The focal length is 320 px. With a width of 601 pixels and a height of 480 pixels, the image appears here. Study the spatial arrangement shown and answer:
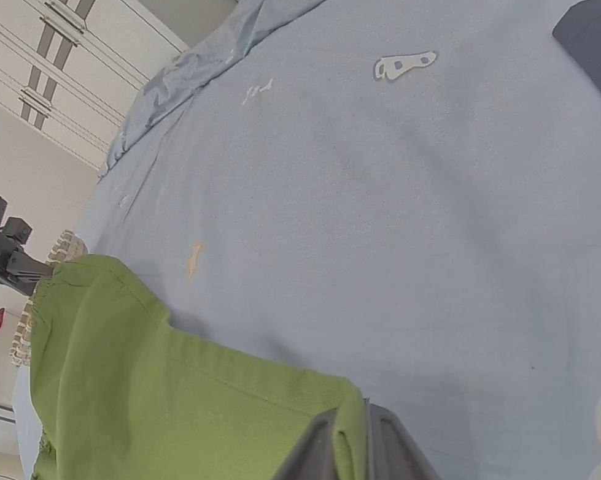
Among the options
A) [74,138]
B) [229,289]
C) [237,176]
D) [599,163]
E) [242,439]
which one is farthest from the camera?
[74,138]

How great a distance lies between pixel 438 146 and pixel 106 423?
28.4 cm

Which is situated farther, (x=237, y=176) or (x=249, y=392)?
(x=237, y=176)

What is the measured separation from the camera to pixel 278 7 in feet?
1.63

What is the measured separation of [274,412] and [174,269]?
20.8cm

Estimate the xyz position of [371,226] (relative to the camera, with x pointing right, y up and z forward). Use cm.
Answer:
(3.6, 0.7, 16.0)

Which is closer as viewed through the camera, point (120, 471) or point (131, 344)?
point (120, 471)

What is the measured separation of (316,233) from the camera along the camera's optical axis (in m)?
0.19

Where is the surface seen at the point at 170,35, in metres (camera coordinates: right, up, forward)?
(-0.563, 0.847, 1.168)

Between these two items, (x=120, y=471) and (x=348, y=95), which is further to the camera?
(x=348, y=95)

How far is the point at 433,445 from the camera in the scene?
3.66 inches

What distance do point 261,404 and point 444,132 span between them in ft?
0.54

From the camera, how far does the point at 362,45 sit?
0.896ft

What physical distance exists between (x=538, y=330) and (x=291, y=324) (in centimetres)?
11.7

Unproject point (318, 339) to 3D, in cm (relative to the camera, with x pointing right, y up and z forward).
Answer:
(0.8, -4.8, 14.9)

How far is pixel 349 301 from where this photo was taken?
0.485 feet

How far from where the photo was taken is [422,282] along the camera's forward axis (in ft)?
0.42

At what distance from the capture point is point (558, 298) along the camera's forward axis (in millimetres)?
87

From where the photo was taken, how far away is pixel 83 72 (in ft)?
4.55

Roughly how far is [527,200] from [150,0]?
1.53m

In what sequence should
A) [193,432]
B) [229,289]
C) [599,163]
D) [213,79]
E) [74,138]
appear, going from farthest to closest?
[74,138] > [213,79] > [229,289] > [193,432] > [599,163]

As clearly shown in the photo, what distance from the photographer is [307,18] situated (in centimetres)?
45.0

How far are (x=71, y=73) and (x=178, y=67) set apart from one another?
1214 mm
